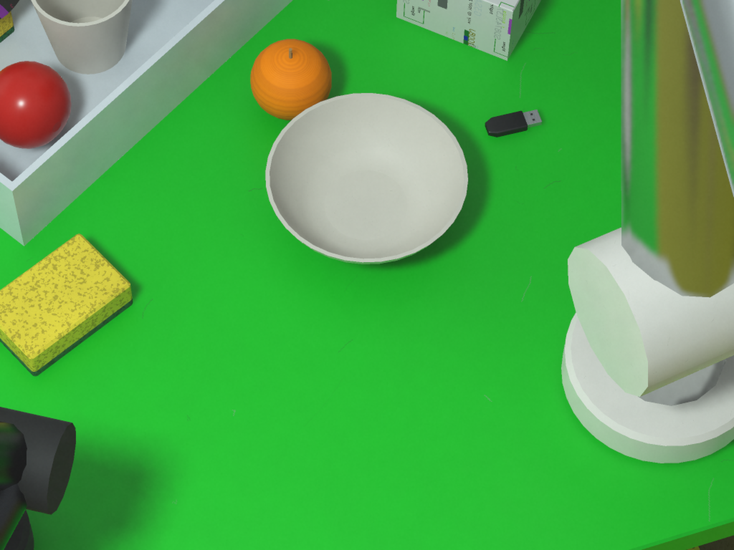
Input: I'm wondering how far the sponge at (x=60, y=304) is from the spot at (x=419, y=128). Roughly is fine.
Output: It's about 0.3 meters.
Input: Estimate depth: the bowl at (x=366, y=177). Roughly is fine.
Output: Roughly 1.7 meters.
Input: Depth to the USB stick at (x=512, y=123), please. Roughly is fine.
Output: 1.7 meters or so.
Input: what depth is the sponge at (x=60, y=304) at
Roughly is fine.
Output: Somewhere near 1.6 meters.
